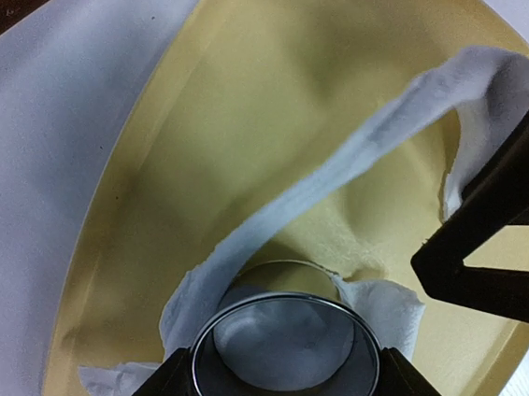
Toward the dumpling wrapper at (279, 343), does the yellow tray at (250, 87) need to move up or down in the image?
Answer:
down
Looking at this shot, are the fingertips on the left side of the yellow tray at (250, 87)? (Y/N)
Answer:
N
